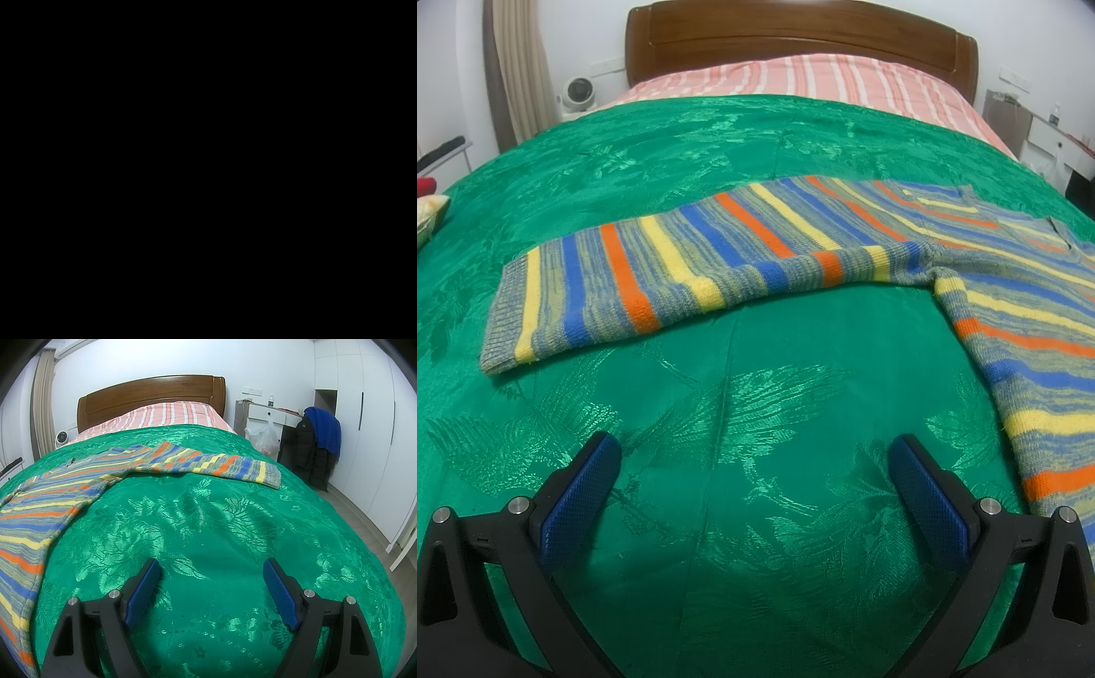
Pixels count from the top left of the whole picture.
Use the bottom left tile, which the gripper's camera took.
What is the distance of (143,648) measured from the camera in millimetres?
66

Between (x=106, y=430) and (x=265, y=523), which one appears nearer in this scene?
(x=265, y=523)

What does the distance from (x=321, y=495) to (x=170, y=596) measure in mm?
1891

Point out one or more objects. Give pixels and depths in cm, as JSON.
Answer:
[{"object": "wooden headboard", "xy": [151, 395], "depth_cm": 128.6}]

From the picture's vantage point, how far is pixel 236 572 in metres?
0.116

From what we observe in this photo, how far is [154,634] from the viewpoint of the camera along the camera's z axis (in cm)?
7.5

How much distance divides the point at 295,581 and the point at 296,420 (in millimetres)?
1827

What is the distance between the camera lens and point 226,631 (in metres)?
0.080

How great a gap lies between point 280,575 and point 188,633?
0.065 m

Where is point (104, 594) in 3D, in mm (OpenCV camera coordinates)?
(-74, 54, 87)

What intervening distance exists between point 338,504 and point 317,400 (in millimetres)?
1532

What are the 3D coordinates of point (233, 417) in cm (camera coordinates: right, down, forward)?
(28.3, -121.8, 165.5)

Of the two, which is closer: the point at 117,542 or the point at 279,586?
the point at 279,586

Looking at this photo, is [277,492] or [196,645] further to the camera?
[277,492]

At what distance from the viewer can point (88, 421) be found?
4.146 ft

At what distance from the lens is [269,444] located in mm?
1416

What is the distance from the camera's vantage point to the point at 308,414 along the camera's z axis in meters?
1.154

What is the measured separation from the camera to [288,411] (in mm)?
1250
